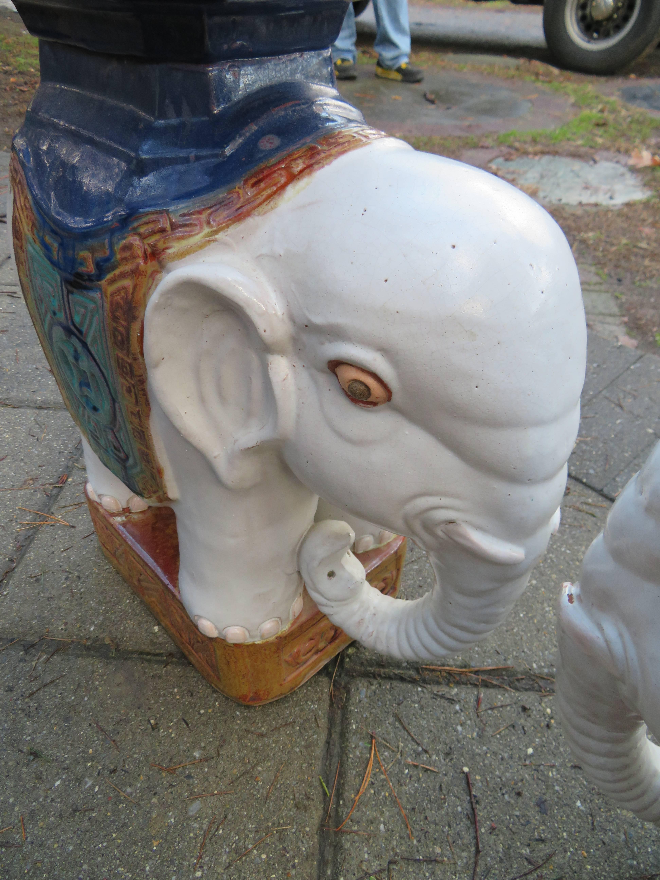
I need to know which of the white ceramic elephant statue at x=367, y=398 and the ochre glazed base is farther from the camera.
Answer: the ochre glazed base
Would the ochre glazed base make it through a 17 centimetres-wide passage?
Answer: no
